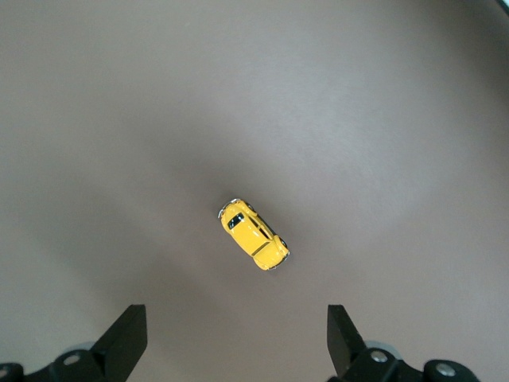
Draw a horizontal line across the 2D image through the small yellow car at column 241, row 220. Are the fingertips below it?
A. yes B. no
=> A.
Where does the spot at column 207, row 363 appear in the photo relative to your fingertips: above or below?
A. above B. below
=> B.
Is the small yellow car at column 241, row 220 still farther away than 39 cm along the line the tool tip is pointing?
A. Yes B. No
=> B.
